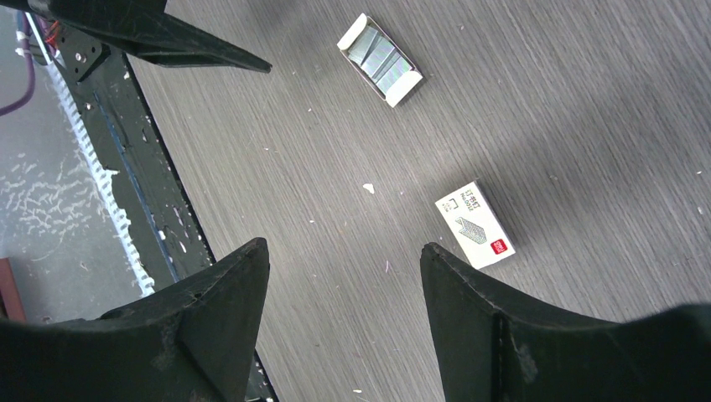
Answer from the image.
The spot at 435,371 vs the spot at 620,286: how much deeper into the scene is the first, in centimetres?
6.3 cm
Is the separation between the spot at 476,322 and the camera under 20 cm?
Yes
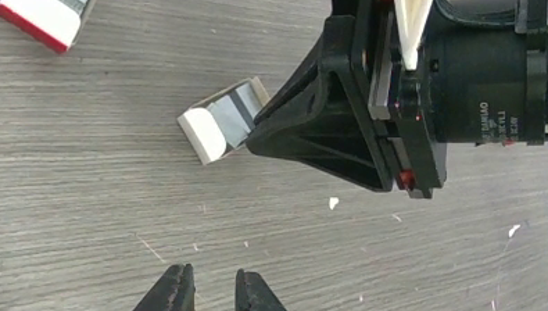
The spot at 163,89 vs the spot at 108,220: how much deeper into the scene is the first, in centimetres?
4.8 cm
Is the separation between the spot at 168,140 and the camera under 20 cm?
No
